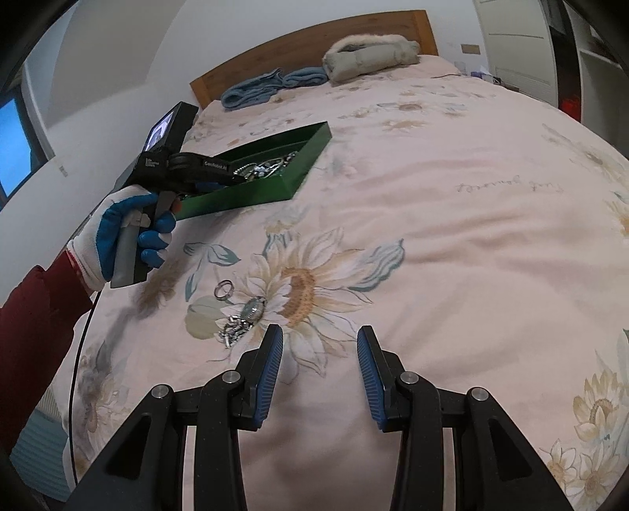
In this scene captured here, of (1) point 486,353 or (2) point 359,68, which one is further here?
(2) point 359,68

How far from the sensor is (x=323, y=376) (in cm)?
12.9

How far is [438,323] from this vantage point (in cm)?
12.6

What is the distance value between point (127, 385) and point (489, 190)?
39.9 centimetres

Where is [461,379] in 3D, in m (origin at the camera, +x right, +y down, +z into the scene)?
(0.075, 0.059, 0.103)

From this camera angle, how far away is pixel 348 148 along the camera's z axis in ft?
1.068

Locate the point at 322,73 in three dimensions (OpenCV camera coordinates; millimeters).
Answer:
(17, -1138, 1080)

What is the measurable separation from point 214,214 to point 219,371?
0.243 metres

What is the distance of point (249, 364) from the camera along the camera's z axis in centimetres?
8.9

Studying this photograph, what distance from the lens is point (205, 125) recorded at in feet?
4.111

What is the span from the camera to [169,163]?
0.193 metres

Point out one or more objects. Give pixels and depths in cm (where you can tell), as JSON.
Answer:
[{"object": "pink flowery bed cover", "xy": [472, 256], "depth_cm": 14.5}, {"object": "small silver ring", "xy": [223, 290]}]

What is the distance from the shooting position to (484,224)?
0.514 feet

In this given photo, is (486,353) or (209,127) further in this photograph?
(209,127)

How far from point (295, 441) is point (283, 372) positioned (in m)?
0.044

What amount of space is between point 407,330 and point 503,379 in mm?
66

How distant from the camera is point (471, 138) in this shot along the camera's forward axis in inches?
9.86

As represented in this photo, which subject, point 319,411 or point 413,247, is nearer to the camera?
point 319,411
